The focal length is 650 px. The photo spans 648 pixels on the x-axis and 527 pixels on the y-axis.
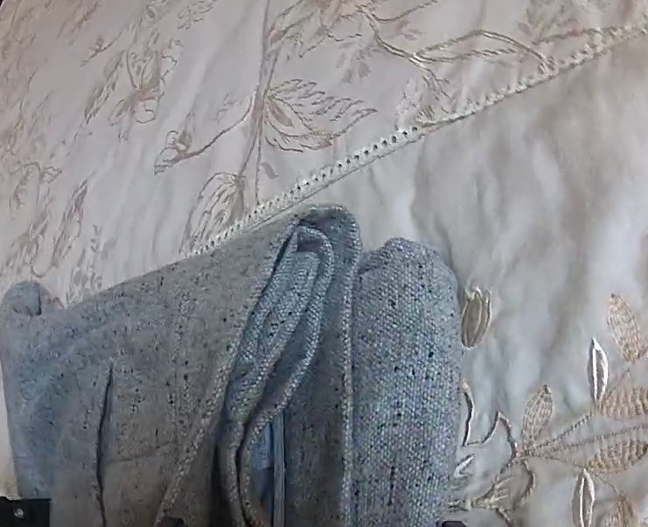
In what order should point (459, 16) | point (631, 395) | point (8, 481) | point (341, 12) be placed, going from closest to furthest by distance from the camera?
point (631, 395) → point (459, 16) → point (341, 12) → point (8, 481)

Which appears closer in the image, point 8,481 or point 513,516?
point 513,516

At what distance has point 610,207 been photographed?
0.195 m

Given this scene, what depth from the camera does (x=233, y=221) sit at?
1.073ft

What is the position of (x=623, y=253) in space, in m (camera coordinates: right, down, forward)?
(0.092, -0.006, 0.186)

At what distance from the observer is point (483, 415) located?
19.8cm

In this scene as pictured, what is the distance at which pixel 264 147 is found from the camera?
33.0 centimetres

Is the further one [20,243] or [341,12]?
[20,243]

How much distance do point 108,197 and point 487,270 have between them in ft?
1.002

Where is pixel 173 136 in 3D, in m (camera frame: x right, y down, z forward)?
(-0.094, -0.083, 0.402)

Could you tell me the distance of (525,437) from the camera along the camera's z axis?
0.608 ft

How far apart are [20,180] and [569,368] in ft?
1.959

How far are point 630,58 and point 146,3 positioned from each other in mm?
461

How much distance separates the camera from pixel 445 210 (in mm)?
242

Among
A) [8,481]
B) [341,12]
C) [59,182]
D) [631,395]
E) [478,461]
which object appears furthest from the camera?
[59,182]

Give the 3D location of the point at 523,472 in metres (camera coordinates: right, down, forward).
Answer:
(0.060, 0.061, 0.181)

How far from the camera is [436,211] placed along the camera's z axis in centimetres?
24.5

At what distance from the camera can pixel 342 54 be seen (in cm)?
31.7

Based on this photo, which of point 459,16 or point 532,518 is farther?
point 459,16

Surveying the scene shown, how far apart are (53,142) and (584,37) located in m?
0.502

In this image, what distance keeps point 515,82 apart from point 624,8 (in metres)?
0.055

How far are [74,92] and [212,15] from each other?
0.226m

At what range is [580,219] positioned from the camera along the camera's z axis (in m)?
0.202
